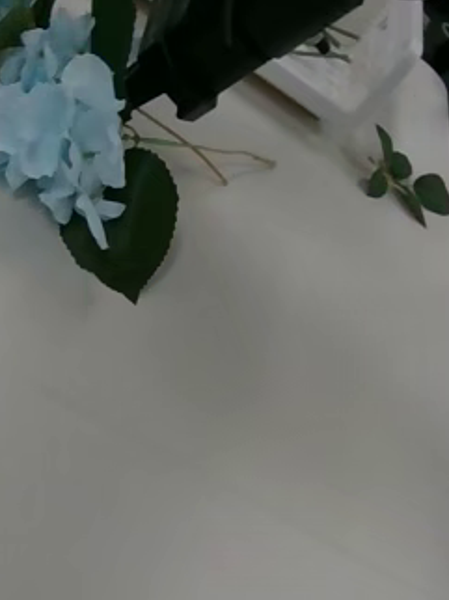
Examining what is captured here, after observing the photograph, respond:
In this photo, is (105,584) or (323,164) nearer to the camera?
(105,584)

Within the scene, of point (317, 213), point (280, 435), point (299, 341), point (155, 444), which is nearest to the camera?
point (155, 444)

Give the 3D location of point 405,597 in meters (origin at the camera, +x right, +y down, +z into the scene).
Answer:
(0.119, 0.195, 0.471)

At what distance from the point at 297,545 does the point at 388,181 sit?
1.602 feet

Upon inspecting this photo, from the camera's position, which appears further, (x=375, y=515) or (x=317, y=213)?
(x=317, y=213)

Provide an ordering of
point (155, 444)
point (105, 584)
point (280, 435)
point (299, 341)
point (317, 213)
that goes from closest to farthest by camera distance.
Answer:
1. point (105, 584)
2. point (155, 444)
3. point (280, 435)
4. point (299, 341)
5. point (317, 213)

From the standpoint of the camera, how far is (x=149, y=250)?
19.72 inches

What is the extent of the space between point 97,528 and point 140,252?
0.194 meters

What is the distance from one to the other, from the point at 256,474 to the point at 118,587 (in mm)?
130

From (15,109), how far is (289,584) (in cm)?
33.6

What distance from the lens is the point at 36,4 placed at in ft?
1.640

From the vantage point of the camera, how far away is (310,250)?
0.658m

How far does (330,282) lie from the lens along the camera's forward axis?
646 mm

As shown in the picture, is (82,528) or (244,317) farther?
(244,317)

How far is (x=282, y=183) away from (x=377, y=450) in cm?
27.7

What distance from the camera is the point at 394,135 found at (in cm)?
91.4

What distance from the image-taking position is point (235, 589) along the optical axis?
0.402 meters

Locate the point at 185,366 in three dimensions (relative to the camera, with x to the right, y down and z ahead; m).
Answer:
(-0.026, 0.045, 0.487)

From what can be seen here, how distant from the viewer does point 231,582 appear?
404mm

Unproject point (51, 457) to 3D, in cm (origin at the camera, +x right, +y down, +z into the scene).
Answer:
(-9.5, 8.6, 38.9)

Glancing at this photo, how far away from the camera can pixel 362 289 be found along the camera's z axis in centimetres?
66.7

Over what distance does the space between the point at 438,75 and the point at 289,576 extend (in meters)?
0.912

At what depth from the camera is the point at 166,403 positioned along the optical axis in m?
0.459
